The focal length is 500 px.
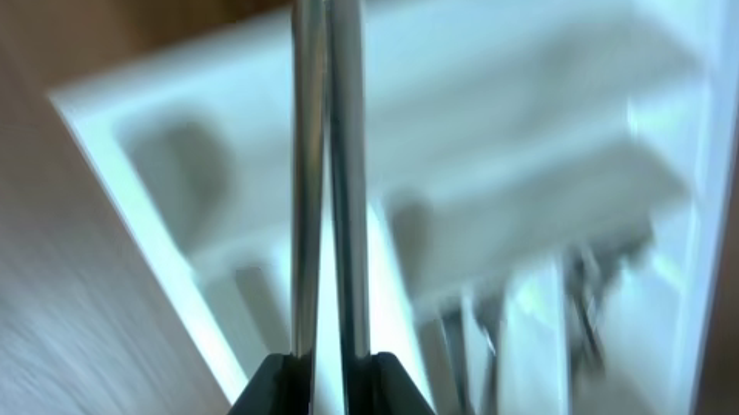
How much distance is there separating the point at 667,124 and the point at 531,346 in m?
0.19

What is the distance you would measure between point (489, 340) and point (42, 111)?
0.34 m

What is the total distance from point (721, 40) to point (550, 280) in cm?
16.4

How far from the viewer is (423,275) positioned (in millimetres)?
303

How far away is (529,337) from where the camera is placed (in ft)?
1.29

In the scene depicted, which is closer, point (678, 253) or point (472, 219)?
point (472, 219)

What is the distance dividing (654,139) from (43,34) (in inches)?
13.89

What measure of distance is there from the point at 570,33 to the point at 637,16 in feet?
0.14

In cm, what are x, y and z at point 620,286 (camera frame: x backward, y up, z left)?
(-41.5, -6.3, -20.1)

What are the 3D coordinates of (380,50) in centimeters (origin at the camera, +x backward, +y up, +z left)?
(-27.0, 8.5, -0.5)

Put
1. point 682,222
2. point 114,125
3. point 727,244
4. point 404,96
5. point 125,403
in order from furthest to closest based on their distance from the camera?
point 727,244
point 682,222
point 125,403
point 404,96
point 114,125

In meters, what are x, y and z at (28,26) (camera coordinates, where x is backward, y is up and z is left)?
(-0.211, 0.081, 0.152)

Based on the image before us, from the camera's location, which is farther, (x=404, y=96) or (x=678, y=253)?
(x=678, y=253)

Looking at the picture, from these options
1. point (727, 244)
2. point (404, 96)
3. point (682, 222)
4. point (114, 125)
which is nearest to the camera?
point (114, 125)

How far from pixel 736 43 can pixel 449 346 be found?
0.26 metres

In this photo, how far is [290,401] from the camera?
8.6cm

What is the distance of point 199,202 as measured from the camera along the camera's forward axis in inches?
10.19

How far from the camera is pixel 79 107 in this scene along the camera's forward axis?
230 mm

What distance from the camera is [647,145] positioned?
340 millimetres

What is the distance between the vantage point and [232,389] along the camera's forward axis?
28.2cm

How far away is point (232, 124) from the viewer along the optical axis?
260mm

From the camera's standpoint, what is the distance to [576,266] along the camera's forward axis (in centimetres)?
37.4

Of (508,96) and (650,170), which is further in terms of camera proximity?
(650,170)
